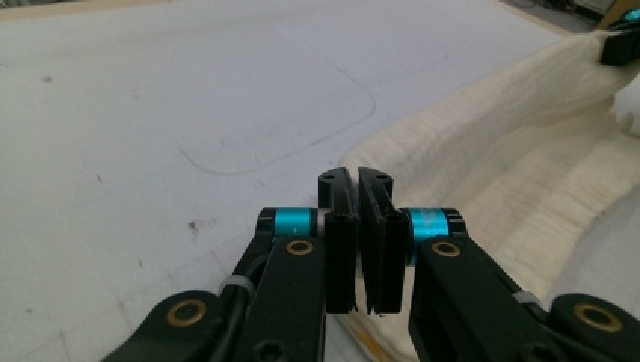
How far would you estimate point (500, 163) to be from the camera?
0.716ft

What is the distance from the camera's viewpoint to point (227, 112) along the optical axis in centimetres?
21.6

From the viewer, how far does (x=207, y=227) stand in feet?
0.519

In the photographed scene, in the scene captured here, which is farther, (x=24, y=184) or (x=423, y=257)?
(x=24, y=184)

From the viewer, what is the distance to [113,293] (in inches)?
5.21

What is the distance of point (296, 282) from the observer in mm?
60

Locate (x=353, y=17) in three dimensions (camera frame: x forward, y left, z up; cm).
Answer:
(35.1, -3.6, 17.6)

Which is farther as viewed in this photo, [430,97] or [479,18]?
[479,18]

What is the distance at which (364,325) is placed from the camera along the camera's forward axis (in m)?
0.119

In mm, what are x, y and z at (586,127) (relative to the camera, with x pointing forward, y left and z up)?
(265, -217, 44)

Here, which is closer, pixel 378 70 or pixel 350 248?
pixel 350 248

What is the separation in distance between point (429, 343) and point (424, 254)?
0.019m

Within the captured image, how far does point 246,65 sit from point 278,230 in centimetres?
20.8

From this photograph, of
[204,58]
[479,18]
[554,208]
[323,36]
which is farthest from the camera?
[479,18]

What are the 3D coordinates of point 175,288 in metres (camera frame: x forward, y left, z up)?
(0.137, 0.061, -0.045)

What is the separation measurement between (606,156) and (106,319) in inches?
12.84

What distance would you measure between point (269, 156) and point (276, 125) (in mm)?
28

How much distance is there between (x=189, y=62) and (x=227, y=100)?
5.5cm

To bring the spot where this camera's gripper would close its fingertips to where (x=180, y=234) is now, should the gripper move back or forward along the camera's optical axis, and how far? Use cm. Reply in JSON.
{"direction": "forward", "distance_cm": 4.0}

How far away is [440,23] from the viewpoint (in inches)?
14.85

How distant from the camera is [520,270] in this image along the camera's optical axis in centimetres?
16.6

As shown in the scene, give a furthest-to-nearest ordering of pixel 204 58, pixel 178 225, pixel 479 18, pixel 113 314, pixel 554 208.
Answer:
pixel 479 18 > pixel 204 58 > pixel 554 208 > pixel 178 225 > pixel 113 314

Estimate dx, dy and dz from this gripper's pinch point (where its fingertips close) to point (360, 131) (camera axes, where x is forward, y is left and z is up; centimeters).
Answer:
(10.9, -1.7, 4.1)

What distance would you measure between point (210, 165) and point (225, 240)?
50mm

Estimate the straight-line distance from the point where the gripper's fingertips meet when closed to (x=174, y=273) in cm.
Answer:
8.4

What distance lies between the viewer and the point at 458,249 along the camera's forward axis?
0.232 feet

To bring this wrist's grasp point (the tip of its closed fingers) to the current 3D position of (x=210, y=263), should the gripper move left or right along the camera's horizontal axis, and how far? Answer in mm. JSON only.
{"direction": "left", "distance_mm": 59}
